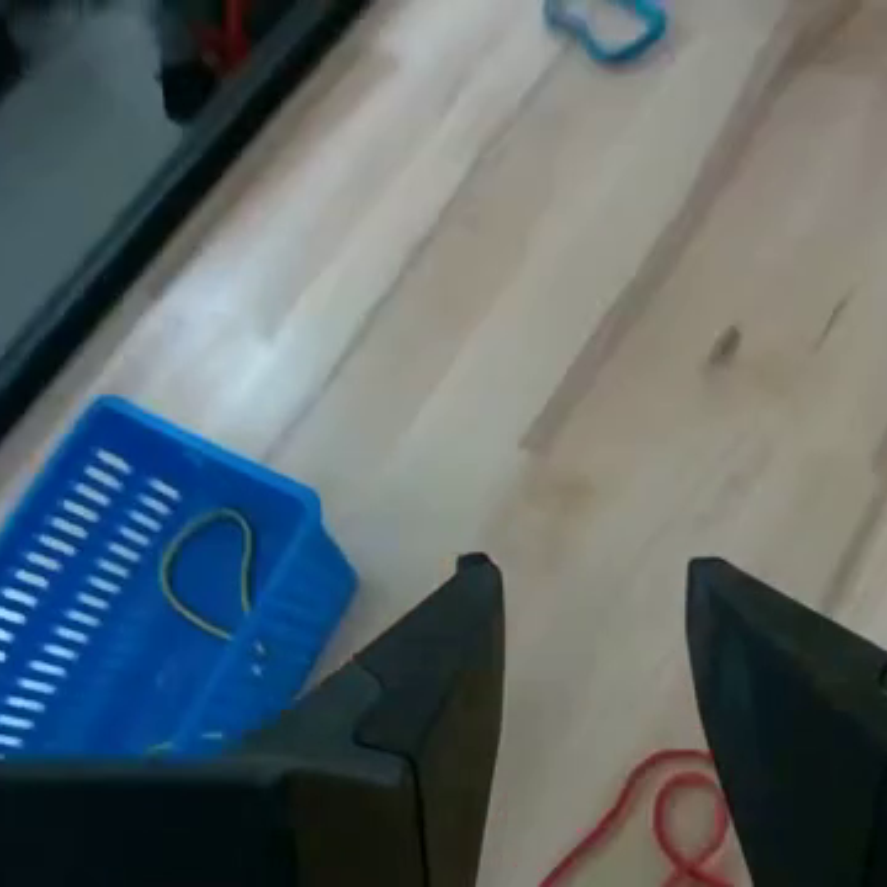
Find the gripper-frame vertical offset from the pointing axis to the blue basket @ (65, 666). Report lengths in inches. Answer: 4.8 in down
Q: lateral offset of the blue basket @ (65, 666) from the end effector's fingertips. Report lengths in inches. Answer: 7.2 in to the left
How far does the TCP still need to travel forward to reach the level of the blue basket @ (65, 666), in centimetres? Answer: 15.5 cm
